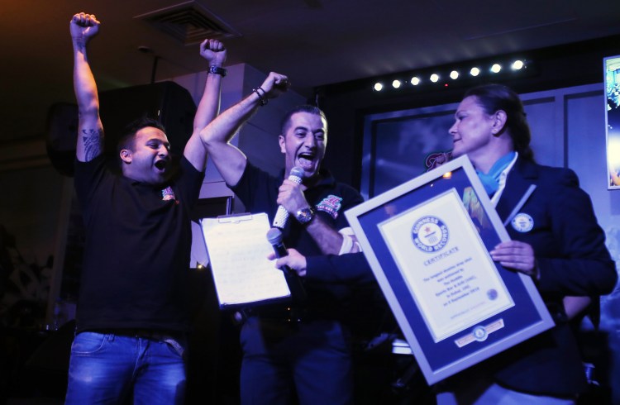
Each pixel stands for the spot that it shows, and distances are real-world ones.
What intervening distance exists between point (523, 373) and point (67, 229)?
5.81 m

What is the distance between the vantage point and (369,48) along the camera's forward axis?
14.7 feet

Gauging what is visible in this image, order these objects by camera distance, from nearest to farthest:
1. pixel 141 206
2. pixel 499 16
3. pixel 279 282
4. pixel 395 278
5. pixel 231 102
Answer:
pixel 395 278 < pixel 279 282 < pixel 141 206 < pixel 499 16 < pixel 231 102

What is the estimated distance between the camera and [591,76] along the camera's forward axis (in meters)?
4.20

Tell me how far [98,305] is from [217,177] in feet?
9.16

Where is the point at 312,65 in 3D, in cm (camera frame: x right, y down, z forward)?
(2, -118, 483)

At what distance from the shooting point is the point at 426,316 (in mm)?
1354

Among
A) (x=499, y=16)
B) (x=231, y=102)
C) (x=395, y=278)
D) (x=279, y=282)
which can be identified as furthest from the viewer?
(x=231, y=102)

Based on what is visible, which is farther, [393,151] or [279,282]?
[393,151]

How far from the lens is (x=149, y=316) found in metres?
2.10

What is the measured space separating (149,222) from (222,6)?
87.2 inches

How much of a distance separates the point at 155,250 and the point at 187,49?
2.86 metres

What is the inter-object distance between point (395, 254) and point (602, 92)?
360 cm

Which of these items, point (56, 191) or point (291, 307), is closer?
point (291, 307)

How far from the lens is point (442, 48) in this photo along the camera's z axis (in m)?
4.47

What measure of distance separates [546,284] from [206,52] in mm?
1944

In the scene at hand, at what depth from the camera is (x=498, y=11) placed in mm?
3852

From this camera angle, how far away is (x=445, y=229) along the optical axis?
1.38 meters

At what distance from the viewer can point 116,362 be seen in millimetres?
2074

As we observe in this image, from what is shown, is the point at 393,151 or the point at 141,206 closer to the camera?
the point at 141,206

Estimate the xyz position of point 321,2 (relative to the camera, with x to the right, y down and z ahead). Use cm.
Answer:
(8, -136, 382)

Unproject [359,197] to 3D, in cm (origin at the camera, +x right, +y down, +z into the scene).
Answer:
(20, -2, 229)

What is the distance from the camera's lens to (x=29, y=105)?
614cm
